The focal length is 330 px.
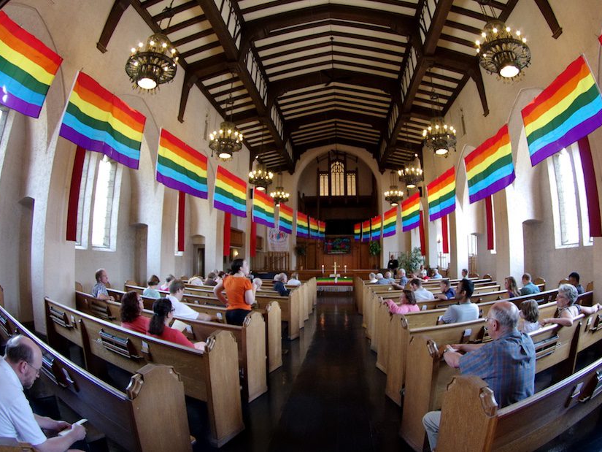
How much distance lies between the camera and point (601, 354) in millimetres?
4201

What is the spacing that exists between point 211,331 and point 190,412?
2.31 ft

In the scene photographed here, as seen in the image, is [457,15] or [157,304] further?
[457,15]

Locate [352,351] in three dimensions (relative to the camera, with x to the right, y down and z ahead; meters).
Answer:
(0.76, 1.83, 4.78)

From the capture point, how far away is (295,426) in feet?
8.71

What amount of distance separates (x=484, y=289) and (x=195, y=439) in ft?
19.2

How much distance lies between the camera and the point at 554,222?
7.78 m

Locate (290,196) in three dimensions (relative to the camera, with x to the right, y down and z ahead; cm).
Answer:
(-52, -165, 1825)

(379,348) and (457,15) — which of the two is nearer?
(379,348)

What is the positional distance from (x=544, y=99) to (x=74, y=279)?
854cm

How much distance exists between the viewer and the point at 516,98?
6948mm

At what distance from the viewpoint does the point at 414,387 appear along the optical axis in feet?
7.84

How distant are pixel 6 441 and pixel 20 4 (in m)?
5.91

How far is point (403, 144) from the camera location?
14406 millimetres

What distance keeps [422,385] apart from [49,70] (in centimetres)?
564

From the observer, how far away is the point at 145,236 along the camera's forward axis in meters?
10.2

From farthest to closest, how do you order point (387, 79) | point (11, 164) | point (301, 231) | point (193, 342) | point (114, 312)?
point (301, 231)
point (387, 79)
point (11, 164)
point (114, 312)
point (193, 342)

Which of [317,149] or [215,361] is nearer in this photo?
[215,361]

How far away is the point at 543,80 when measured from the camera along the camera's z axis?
240 inches

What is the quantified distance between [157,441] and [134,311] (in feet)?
4.88

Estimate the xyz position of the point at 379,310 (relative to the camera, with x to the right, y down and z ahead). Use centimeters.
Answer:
(103, 111, 427)

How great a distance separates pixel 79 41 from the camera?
5.76m

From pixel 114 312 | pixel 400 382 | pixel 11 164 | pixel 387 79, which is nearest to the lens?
pixel 400 382
